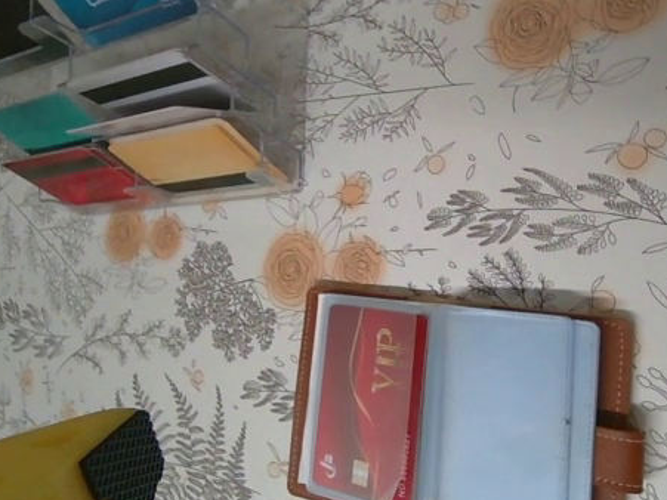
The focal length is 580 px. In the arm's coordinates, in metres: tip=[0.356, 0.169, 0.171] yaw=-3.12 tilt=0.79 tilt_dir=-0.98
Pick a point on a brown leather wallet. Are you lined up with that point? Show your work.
Brown leather wallet: pixel (618, 446)
Spot straight below the gripper: (609, 370)
Offset right in the picture ≈ 0.002 m
Offset up in the picture ≈ -0.027 m
Picture right, in the arm's axes = (cos(yaw), sin(yaw)) = (cos(-3.12), sin(-3.12)) = (-1.000, -0.022)
Picture up, in the arm's axes = (-sin(yaw), cos(yaw)) = (0.022, -1.000)
Move = offset right × picture right + offset up × picture up = 0.002 × (-1.000, -0.022) + (-0.027) × (0.022, -1.000) = (-0.003, 0.027) m
New position = tip + move = (0.356, 0.169) + (-0.003, 0.027) = (0.353, 0.196) m
Distance to move = √((-0.003)² + 0.027²) = 0.027 m
Lined up (within 0.02 m)? 0.027 ≥ 0.02, so no
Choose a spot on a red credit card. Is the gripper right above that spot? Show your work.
Red credit card: pixel (376, 346)
Spot straight below the gripper: (609, 370)
Offset right in the picture ≈ -0.104 m
Offset up in the picture ≈ 0.009 m
Picture right, in the arm's axes = (cos(yaw), sin(yaw)) = (cos(-3.12), sin(-3.12)) = (-1.000, -0.022)
Picture up, in the arm's axes = (-sin(yaw), cos(yaw)) = (0.022, -1.000)
Move = offset right × picture right + offset up × picture up = -0.104 × (-1.000, -0.022) + 0.009 × (0.022, -1.000) = (0.104, -0.007) m
New position = tip + move = (0.356, 0.169) + (0.104, -0.007) = (0.460, 0.162) m
Distance to move = √(0.104² + (-0.007)²) = 0.104 m
Lined up (within 0.02 m)? 0.104 ≥ 0.02, so no
